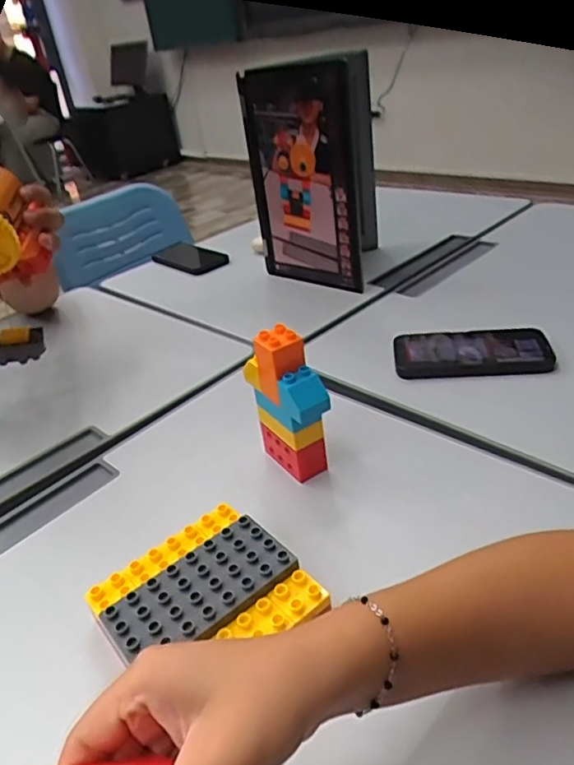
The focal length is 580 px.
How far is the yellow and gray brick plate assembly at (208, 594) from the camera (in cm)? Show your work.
Edges: (121, 661), (292, 553)
Physical span: about 14.6 cm
Apparent span = sqrt((292 - 121)^2 + (661 - 553)^2) = 202 px
Distance from the camera = focal length * physical span / apparent span = 580 * 14.6 / 202 = 41.9 cm
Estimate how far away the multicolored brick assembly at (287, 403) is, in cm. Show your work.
Edges: (270, 328), (312, 478)
Physical span: about 14.2 cm
Apparent span = sqrt((312 - 270)^2 + (478 - 328)^2) = 156 px
Distance from the camera = focal length * physical span / apparent span = 580 * 14.2 / 156 = 52.8 cm
